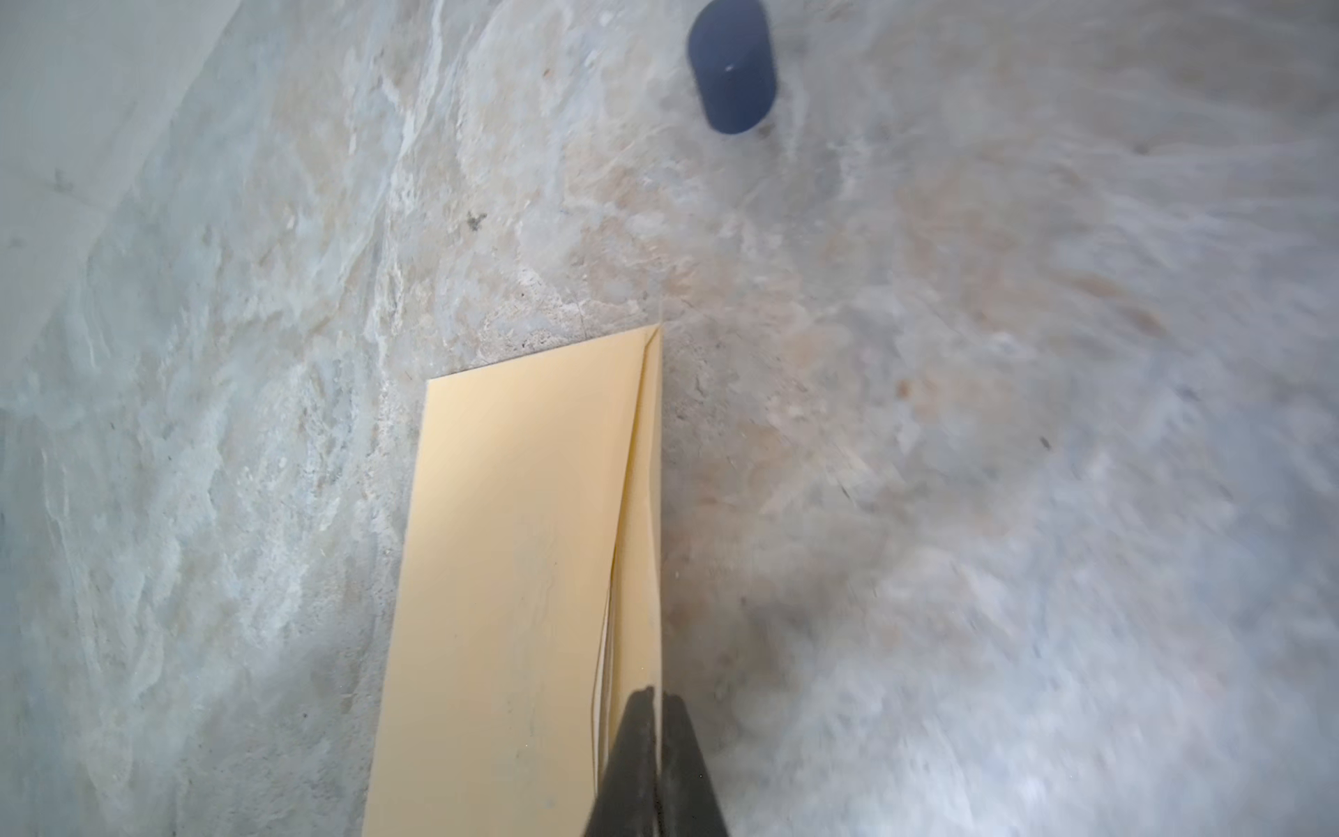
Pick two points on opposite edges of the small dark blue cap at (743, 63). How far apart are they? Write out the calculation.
Actual size ≈ 2.5 cm
Opposite edges: (693, 72), (773, 58)
Size in pixels = √((773 − 693)² + (72 − 58)²) = 81 px
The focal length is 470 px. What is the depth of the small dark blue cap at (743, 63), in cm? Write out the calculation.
Distance = focal length × actual size / size in pixels = 470 × 2.5 / 81 = 14.5 cm
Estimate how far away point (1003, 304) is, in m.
0.13
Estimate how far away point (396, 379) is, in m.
0.21
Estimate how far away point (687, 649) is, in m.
0.15
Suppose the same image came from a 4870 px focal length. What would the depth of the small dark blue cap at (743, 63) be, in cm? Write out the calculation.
Distance = focal length × actual size / size in pixels = 4870 × 2.5 / 81 = 150.3 cm
